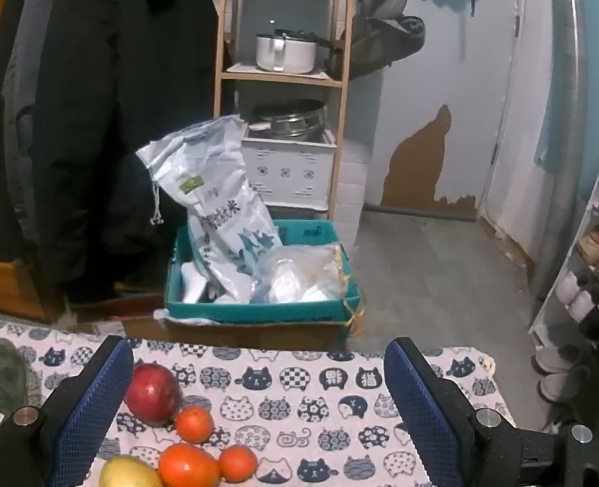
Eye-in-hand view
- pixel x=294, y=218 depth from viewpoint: 90.3 cm
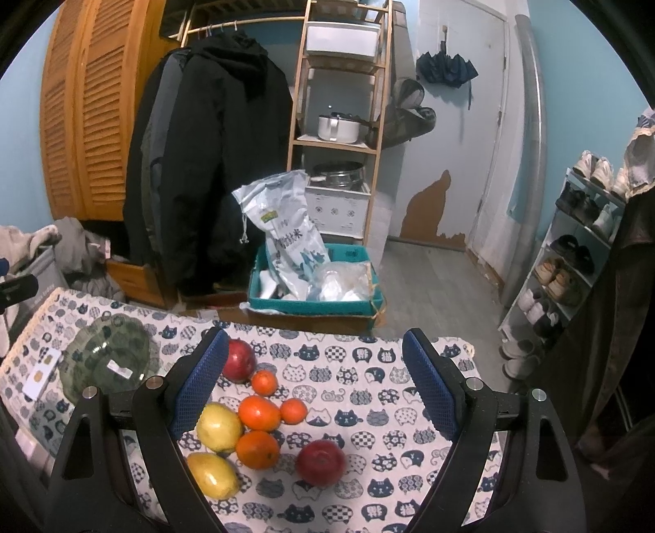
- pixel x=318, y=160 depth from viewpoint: 100.1 cm
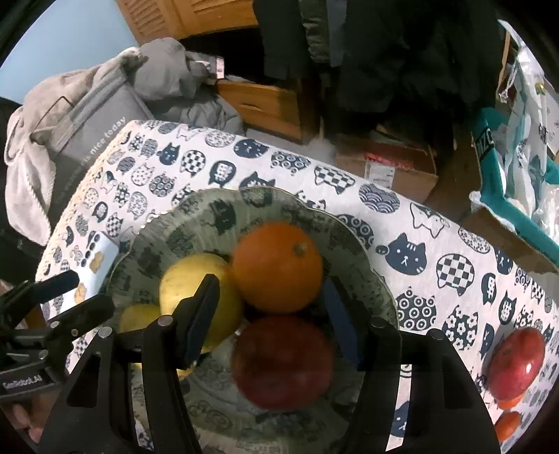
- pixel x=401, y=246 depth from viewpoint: 16.1 cm
